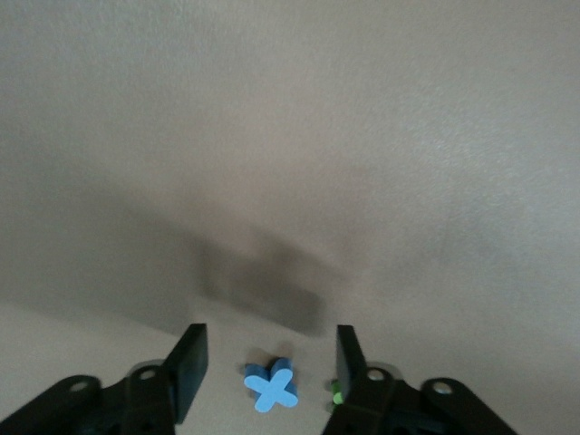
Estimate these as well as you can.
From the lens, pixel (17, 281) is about 15.6cm away.
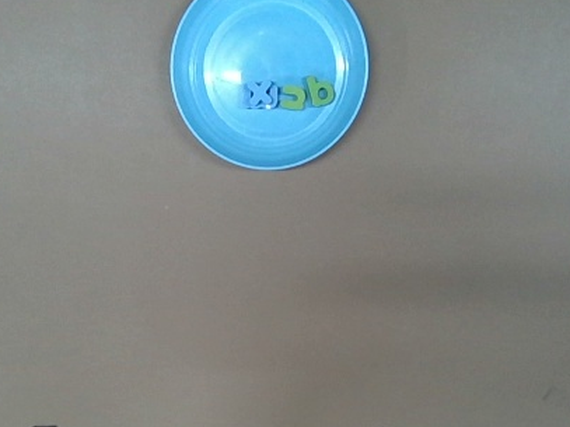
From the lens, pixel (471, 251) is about 61.6cm away.
